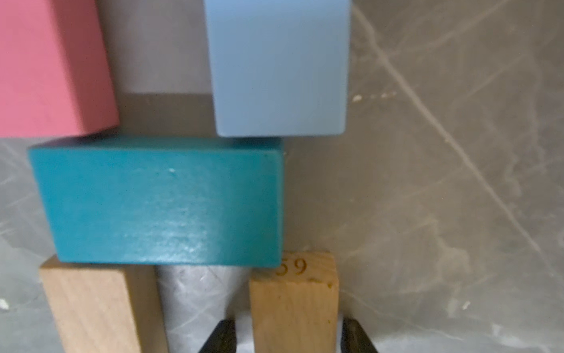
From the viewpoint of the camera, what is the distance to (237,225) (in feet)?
0.226

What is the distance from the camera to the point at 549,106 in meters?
0.071

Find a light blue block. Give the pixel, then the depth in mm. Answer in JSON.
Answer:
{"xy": [279, 35], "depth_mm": 55}

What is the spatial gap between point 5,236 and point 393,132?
0.125 m

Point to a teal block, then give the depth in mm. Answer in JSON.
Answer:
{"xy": [160, 201], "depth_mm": 67}

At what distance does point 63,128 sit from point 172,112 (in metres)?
0.024

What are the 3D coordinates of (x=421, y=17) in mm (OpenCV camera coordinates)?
(34, -36, 66)

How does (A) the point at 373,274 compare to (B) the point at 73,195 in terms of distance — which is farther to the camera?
(A) the point at 373,274

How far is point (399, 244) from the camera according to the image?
8.5 centimetres

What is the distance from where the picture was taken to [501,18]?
0.216ft

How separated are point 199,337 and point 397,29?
11.2 cm

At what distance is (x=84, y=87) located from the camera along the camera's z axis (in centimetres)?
6.3

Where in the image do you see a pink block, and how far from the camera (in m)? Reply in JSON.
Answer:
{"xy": [6, 35], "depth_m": 0.055}

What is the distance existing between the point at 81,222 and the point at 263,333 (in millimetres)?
57

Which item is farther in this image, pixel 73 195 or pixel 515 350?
pixel 515 350

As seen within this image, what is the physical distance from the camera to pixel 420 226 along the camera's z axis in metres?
0.083

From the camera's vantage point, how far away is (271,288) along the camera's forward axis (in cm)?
7.4

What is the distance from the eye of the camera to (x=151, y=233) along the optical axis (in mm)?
70

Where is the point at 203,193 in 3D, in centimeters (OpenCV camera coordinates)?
(-1.9, 0.4, 6.6)
